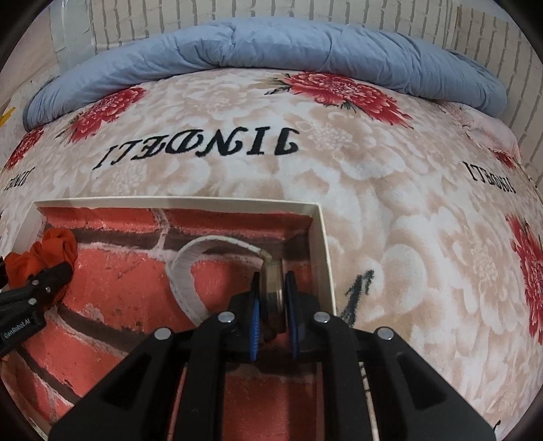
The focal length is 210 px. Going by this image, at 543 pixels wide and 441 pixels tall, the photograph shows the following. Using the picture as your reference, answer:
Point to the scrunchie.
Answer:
[51, 251]

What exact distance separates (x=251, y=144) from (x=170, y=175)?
95 mm

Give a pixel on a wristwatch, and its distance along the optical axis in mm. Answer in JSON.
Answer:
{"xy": [271, 285], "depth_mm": 92}

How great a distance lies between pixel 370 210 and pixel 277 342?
5.34 inches

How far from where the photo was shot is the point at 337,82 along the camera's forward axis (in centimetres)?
38.3

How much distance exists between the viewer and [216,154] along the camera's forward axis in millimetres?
213

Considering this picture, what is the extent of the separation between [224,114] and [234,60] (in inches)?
11.05

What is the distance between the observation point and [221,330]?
67mm

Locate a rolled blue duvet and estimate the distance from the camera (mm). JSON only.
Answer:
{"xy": [305, 51], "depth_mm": 375}

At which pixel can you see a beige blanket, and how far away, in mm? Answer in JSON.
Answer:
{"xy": [390, 189], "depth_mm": 183}

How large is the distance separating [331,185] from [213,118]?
18.6cm

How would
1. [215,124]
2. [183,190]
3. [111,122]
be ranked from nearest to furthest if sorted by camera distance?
[183,190]
[215,124]
[111,122]

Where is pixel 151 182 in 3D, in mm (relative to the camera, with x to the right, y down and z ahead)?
(-123, -41, 186)

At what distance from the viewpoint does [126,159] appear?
0.208m

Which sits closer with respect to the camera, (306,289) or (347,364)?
(347,364)

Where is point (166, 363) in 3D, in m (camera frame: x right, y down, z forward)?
(-0.035, 0.046, 0.051)

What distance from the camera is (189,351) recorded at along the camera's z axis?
0.202 ft

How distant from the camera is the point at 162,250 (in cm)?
14.4

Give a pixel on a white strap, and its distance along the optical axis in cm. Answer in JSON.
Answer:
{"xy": [183, 271], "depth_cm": 12.6}

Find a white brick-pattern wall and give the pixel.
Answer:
(237,17)

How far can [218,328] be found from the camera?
6.8 cm

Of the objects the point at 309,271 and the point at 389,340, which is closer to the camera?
the point at 389,340

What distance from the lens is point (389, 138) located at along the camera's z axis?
0.243 metres
